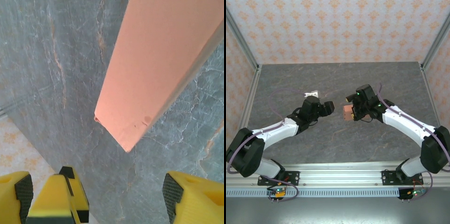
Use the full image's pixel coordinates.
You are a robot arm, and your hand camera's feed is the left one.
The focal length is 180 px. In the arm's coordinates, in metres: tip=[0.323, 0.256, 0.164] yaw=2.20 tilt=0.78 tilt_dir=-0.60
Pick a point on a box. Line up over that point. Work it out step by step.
Box: pixel (155, 70)
Going straight down, the gripper lands at: (141, 134)
Gap right in the picture: about -0.002 m
Gap up in the picture: about 0.043 m
Picture right, in the arm's axes = (cos(yaw), sin(yaw)) = (cos(2.20), sin(2.20)) = (-0.589, 0.808)
Picture up, in the arm's axes = (-sin(yaw), cos(yaw)) = (-0.808, -0.589)
Move = gap right * picture right + gap up * picture up = -0.002 * (-0.589, 0.808) + 0.043 * (-0.808, -0.589) = (-0.034, -0.027) m
Target = tip + move = (0.323, 0.256) + (-0.034, -0.027) = (0.289, 0.229) m
Length of the move = sqrt((-0.034)^2 + (-0.027)^2) = 0.043 m
Already lined up (within 0.02 m)? 0.043 >= 0.02, so no
